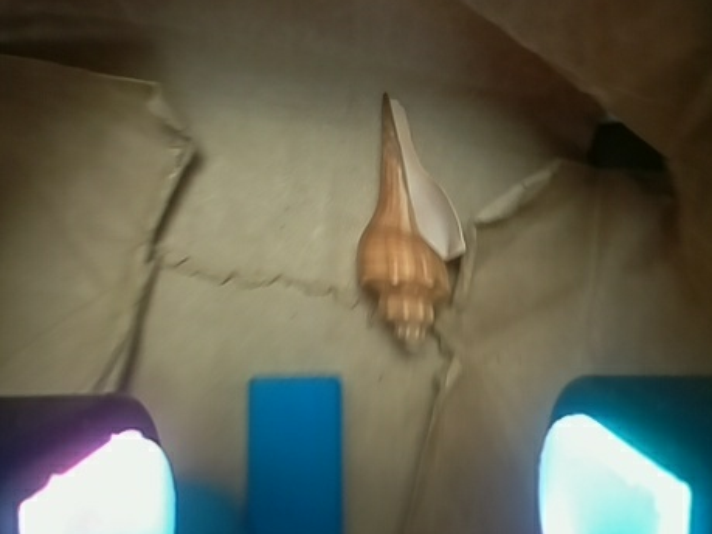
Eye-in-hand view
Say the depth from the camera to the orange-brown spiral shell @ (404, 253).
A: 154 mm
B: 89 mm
A
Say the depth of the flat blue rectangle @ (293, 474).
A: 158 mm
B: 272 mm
A
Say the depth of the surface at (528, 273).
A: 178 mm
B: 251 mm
A
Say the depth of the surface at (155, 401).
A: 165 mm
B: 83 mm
A
